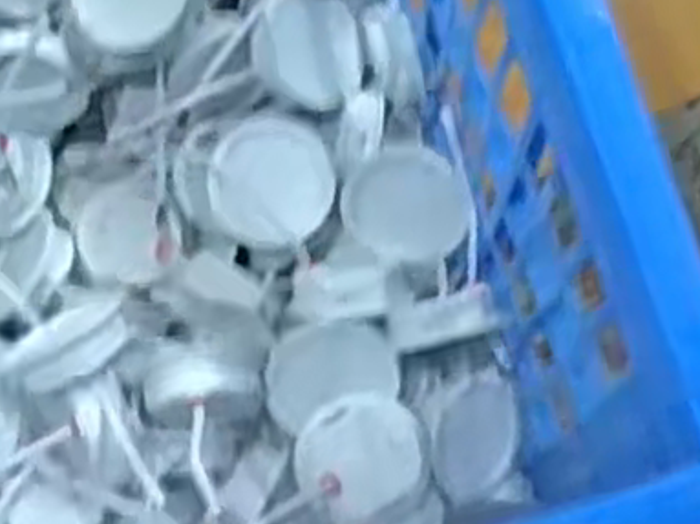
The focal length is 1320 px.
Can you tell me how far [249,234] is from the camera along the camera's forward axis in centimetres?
76.0

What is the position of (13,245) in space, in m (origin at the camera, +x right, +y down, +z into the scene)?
(-0.199, -0.010, 0.774)

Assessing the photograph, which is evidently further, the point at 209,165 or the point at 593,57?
the point at 209,165

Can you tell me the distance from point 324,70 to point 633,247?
0.316 meters

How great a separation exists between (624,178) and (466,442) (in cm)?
29.9

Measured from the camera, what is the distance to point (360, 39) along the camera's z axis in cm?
76.6

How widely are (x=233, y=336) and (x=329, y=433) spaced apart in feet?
0.285

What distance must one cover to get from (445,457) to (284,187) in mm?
179

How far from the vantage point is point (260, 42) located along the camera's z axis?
0.737 metres

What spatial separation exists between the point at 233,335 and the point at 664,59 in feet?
1.417

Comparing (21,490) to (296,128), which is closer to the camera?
(21,490)

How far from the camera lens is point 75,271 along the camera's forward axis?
762 millimetres

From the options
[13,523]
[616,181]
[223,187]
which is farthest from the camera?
[223,187]

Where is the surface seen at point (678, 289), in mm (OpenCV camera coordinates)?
(116, 10, 468)

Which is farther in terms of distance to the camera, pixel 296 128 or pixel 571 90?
pixel 296 128

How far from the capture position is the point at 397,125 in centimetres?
75.6

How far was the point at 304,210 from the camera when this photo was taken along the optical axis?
75.9cm

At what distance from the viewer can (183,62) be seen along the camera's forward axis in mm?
759

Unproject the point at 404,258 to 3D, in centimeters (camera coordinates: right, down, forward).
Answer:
(3.1, -0.2, 75.9)

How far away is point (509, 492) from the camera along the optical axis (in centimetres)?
76.1

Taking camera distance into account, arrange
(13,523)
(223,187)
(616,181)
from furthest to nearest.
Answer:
(223,187) > (13,523) > (616,181)

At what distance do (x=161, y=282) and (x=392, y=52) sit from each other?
187mm

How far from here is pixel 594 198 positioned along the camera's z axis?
1.645 feet
